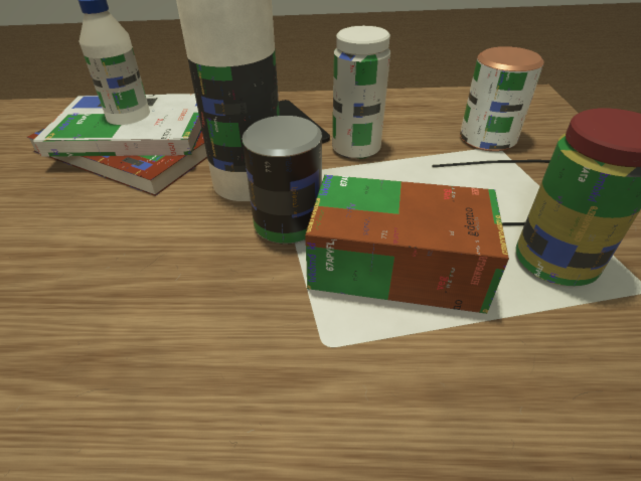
**Tell me how far into the scene the jar at (593, 193) sits, measured from the camera. Give it in centimetres.**
~34.1 centimeters.

**Estimate depth: the bottle at (112, 63). Give it in centimetres.**
~50.9 centimeters.

**What is the distance between the camera and the can at (500, 97) (centimetres)?**
~53.6 centimeters.

**The spot at pixel (231, 244) is how far from the camera (centimetres)?**
~45.1 centimeters.

**How far away does the spot at pixel (97, 27) sit from the point where this was shot (centimetres)?**
~48.9 centimeters.

**Using depth, how far is the jar at (593, 193) from the can at (500, 97) (centimetres)?**
~23.9 centimeters.

**Can you estimate how far the bottle at (112, 63) is from the spot at pixel (445, 243) (centimetres)?**
~43.6 centimeters.

